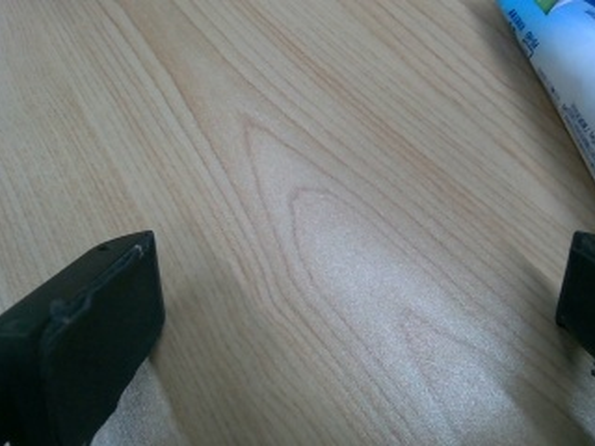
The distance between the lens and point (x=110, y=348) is seven centimetres.
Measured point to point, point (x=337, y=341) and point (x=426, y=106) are eight centimetres apart.
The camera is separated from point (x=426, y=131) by twelve centimetres.
